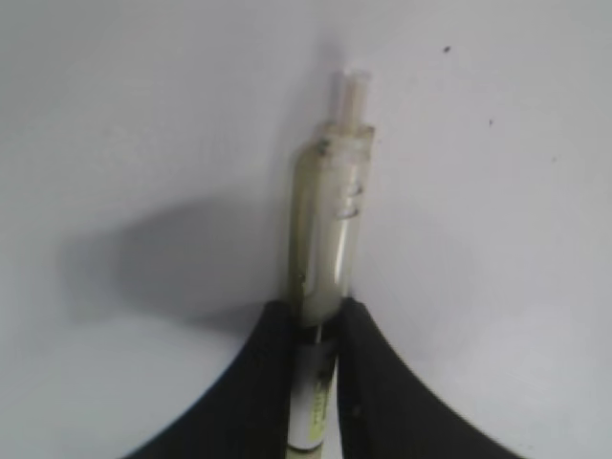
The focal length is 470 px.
- Which is the closer of the two, the spot at x=195, y=359 or the spot at x=76, y=73?
= spot at x=76, y=73
- Give the depth of the spot at x=153, y=360 relative to the camera. Give it in mm.
= 118
- From the camera, how far is the spot at x=126, y=55? Give it in mm.
= 91
- distance camera the spot at x=505, y=134
Give it in mm.
= 105
- What's the depth to the spot at x=315, y=154? Give it in mm.
= 97
- In the actual world, the spot at x=153, y=360 is how far from the spot at x=76, y=73? Give it in mm.
= 69
- Depth to the spot at x=453, y=72, please. Give it in mm.
= 98
